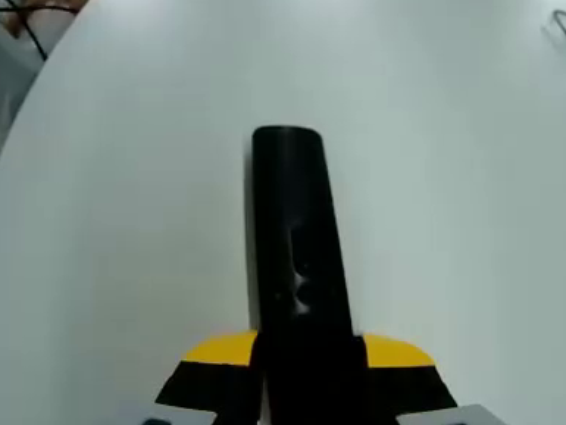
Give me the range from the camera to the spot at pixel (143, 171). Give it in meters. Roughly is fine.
Roughly 0.17 meters

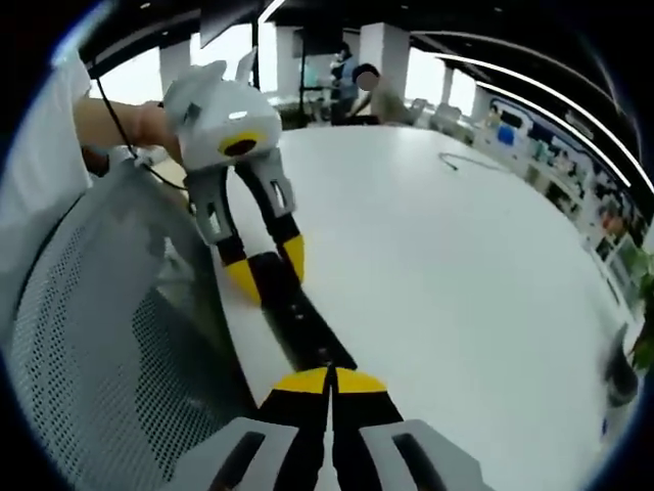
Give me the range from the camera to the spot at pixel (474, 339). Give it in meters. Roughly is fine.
Roughly 0.18 meters

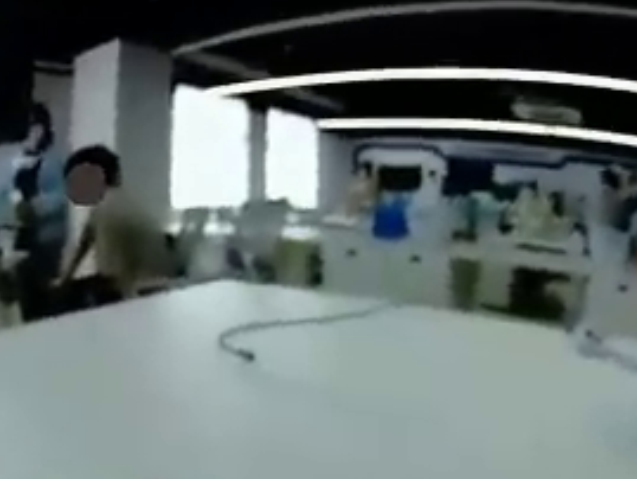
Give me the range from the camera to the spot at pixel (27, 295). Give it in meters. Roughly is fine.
Roughly 2.14 meters

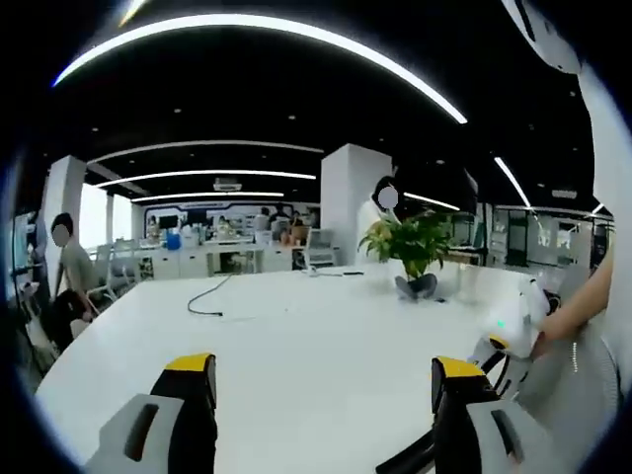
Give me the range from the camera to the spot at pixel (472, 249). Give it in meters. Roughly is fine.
Roughly 1.49 meters

